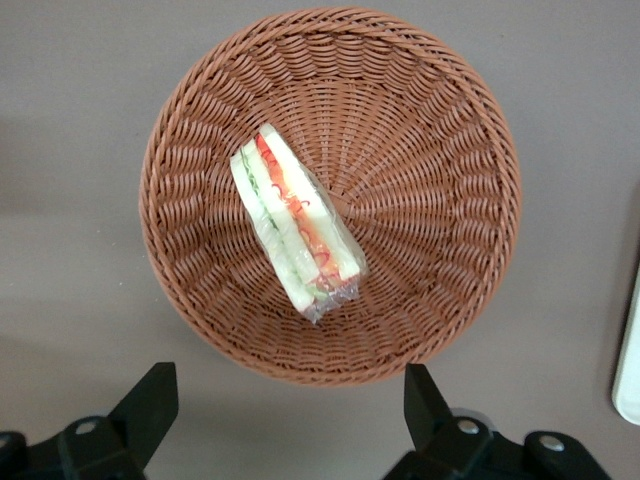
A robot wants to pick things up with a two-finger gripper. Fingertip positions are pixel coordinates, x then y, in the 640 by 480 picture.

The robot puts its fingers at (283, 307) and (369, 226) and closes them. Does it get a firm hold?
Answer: Yes

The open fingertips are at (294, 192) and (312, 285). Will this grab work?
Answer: No

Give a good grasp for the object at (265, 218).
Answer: [[265, 267], [343, 211]]

